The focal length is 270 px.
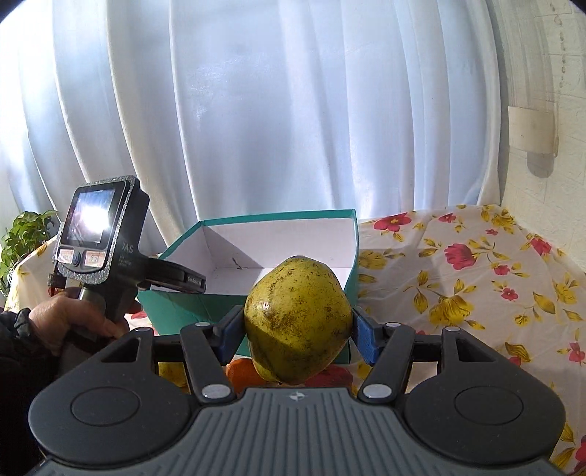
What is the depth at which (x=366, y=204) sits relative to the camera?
58.9 centimetres

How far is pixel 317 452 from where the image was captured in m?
0.04

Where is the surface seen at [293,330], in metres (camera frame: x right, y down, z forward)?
(-0.001, 0.033, 0.106)

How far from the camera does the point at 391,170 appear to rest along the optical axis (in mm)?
536

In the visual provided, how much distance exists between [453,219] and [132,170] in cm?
78.7

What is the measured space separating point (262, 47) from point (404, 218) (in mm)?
470

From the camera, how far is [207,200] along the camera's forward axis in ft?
1.88

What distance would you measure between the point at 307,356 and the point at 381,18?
57.2 centimetres

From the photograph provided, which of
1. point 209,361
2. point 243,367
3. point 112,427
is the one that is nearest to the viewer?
point 112,427

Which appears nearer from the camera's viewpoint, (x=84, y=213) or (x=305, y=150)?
(x=84, y=213)

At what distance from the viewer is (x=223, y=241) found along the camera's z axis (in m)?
0.50

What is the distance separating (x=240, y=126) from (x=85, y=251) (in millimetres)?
420

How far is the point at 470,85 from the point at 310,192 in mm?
457

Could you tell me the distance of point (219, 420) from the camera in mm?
46

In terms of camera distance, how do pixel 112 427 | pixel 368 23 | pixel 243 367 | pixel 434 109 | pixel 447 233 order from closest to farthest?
pixel 112 427 → pixel 243 367 → pixel 368 23 → pixel 434 109 → pixel 447 233

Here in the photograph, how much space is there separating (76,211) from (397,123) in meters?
0.54

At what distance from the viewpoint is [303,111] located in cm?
49.2

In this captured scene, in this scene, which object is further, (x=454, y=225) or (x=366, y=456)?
(x=454, y=225)

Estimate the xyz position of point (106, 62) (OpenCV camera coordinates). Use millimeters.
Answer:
(-452, -440, 418)

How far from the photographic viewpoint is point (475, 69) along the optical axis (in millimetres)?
416

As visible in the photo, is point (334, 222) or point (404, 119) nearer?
point (334, 222)

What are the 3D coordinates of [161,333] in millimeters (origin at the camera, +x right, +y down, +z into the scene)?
(-202, 130, 361)

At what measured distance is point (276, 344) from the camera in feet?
0.35
